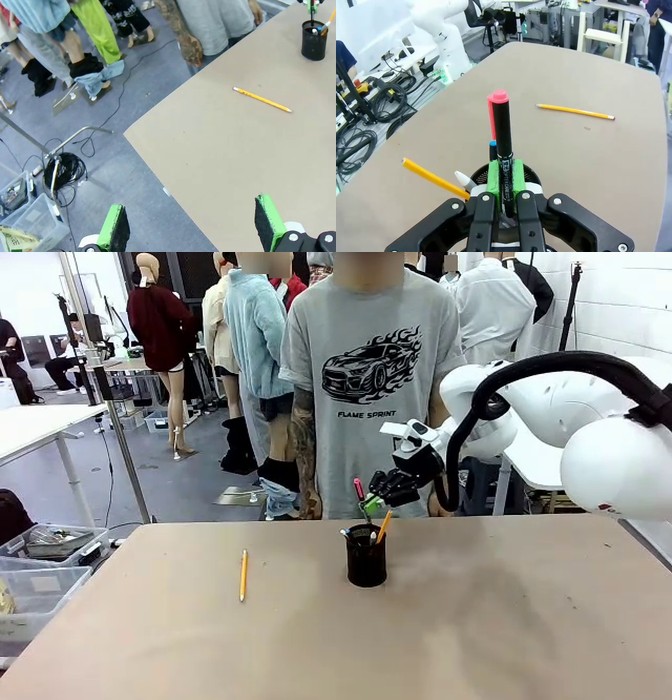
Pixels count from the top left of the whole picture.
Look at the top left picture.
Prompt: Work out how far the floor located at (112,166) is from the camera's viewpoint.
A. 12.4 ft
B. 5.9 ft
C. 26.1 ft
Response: B. 5.9 ft

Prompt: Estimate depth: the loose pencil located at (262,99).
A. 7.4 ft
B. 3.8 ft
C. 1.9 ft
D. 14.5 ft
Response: C. 1.9 ft

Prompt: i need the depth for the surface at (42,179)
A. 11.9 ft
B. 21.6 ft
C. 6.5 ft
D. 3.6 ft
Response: C. 6.5 ft

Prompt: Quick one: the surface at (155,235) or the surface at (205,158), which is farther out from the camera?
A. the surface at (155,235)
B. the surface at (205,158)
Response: A. the surface at (155,235)

